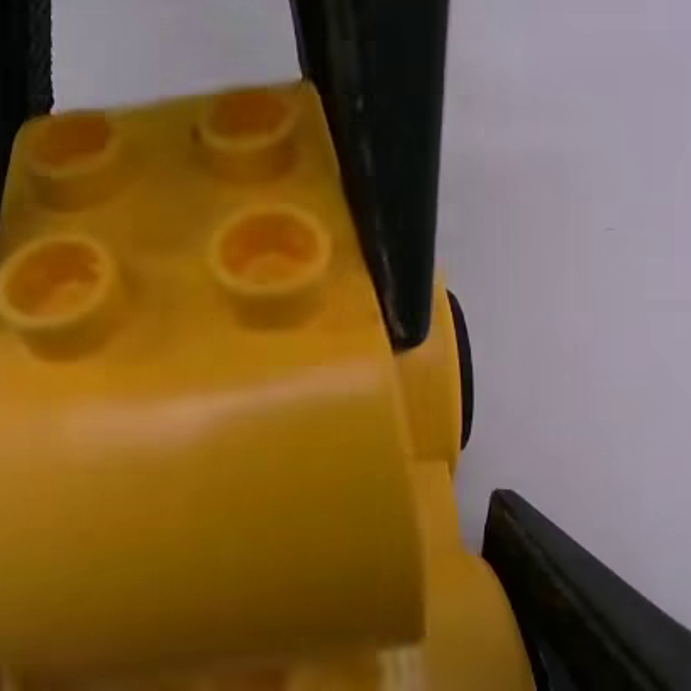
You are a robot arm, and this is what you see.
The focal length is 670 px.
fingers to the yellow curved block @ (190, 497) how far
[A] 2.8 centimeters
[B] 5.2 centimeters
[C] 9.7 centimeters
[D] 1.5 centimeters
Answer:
[B]
